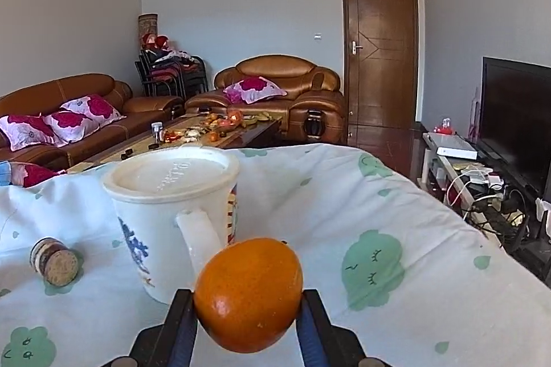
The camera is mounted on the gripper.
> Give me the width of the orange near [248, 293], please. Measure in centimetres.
Roughly 3.5cm
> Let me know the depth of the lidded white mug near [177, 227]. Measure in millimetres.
Roughly 214mm
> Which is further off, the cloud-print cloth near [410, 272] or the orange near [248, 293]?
The cloud-print cloth
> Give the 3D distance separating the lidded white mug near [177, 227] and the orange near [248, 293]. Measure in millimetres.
Roughly 120mm
